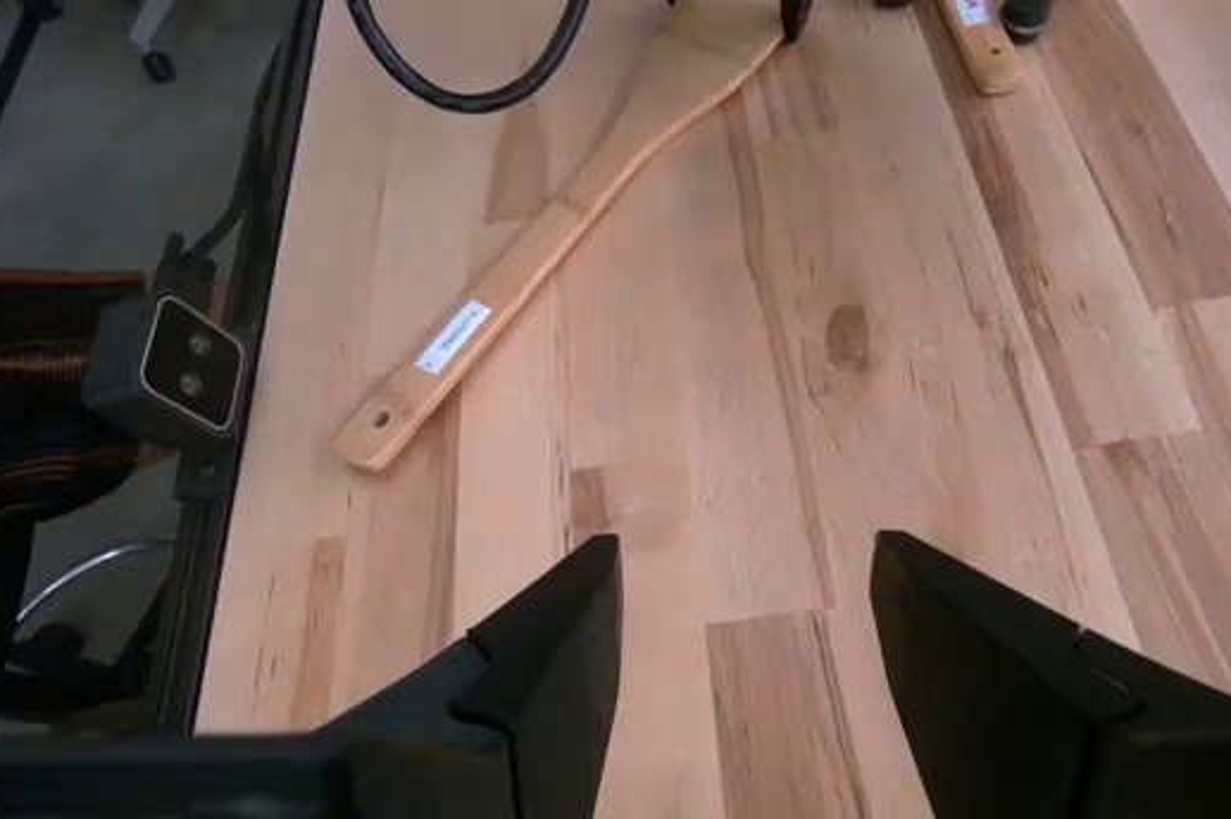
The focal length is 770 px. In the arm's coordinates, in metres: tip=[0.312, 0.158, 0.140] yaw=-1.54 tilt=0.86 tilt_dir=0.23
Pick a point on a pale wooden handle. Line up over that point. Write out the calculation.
Pale wooden handle: at (986, 48)
Where the gripper would land: (829, 707)
Error right in the image ~ 0.092 m
Error up in the image ~ 0.275 m
Image right, in the arm's axes = (cos(yaw), sin(yaw)) = (cos(-1.54), sin(-1.54)) = (0.031, -1.000)
Image up, in the arm's axes = (-sin(yaw), cos(yaw)) = (1.000, 0.031)
Move = error right * image right + error up * image up = 0.092 * (0.031, -1.000) + 0.275 * (1.000, 0.031) = (0.278, -0.083) m
Target = tip + move = (0.312, 0.158) + (0.278, -0.083) = (0.590, 0.075) m
Length of the move = sqrt(0.278**2 + (-0.083)**2) = 0.290 m
Lined up before moving (within 0.02 m)? 0.290 >= 0.02, so no
